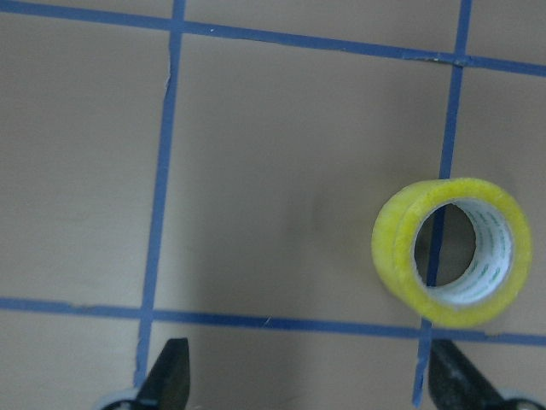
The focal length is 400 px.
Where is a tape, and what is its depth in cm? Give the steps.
Location: (467, 302)
Edges: (452, 179), (452, 326)
Apparent span = 326 − 179 = 147 px
Actual span ≈ 11.3 cm
Depth = focal length × actual span ÷ apparent span = 400 × 11.3 ÷ 147 = 30.7 cm
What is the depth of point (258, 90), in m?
0.336
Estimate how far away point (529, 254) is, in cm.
31.1
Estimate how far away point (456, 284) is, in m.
0.347
